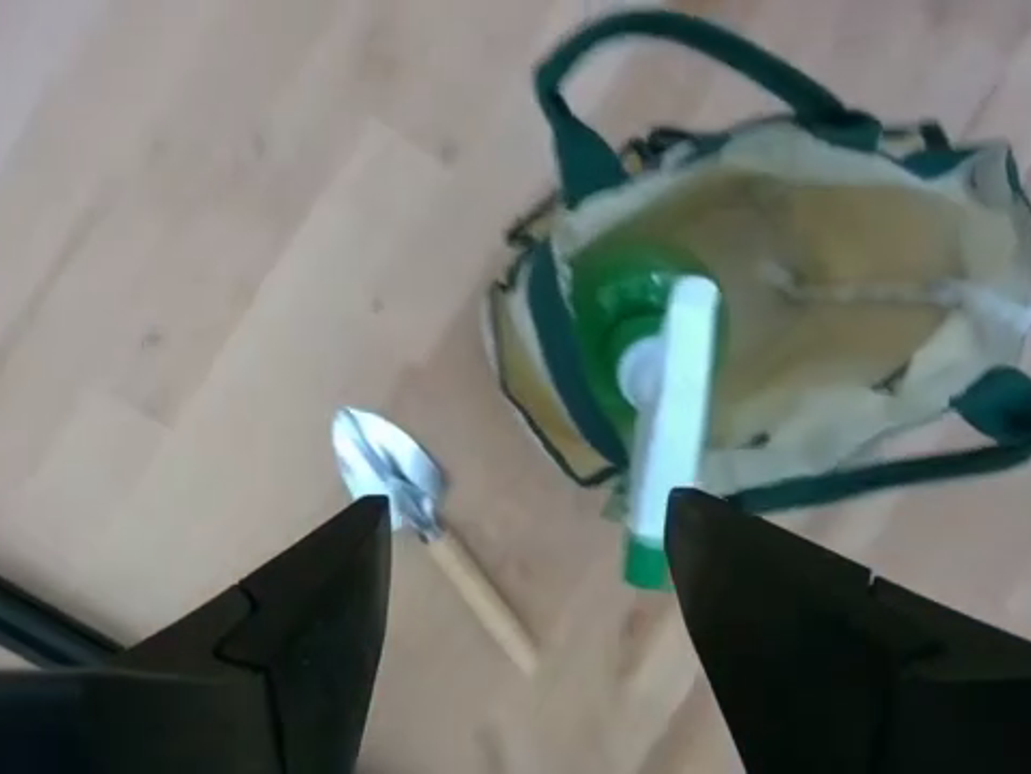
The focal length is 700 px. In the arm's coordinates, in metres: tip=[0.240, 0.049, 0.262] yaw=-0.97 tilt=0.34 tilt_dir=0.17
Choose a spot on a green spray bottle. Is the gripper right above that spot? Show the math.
Green spray bottle: at (647, 291)
Going straight down, the gripper lands at: (406, 411)
Offset right in the picture ≈ 0.074 m
Offset up in the picture ≈ 0.049 m
Picture right, in the arm's axes = (cos(yaw), sin(yaw)) = (cos(-0.97), sin(-0.97)) = (0.565, -0.825)
Picture up, in the arm's axes = (-sin(yaw), cos(yaw)) = (0.825, 0.565)
Move = offset right × picture right + offset up × picture up = 0.074 × (0.565, -0.825) + 0.049 × (0.825, 0.565) = (0.082, -0.033) m
Target = tip + move = (0.240, 0.049) + (0.082, -0.033) = (0.322, 0.016) m
Length of the move = √(0.082² + (-0.033)²) = 0.088 m
Lined up (within 0.02 m)? 0.088 ≥ 0.02, so no
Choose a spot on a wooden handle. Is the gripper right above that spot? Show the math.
Wooden handle: at (499, 620)
Going straight down, the gripper lands at: (406, 411)
Offset right in the picture ≈ 0.051 m
Offset up in the picture ≈ -0.117 m
Picture right, in the arm's axes = (cos(yaw), sin(yaw)) = (cos(-0.97), sin(-0.97)) = (0.565, -0.825)
Picture up, in the arm's axes = (-sin(yaw), cos(yaw)) = (0.825, 0.565)
Move = offset right × picture right + offset up × picture up = 0.051 × (0.565, -0.825) + (-0.117) × (0.825, 0.565) = (-0.068, -0.108) m
Target = tip + move = (0.240, 0.049) + (-0.068, -0.108) = (0.172, -0.059) m
Length of the move = √((-0.068)² + (-0.108)²) = 0.128 m
Lined up (within 0.02 m)? 0.128 ≥ 0.02, so no
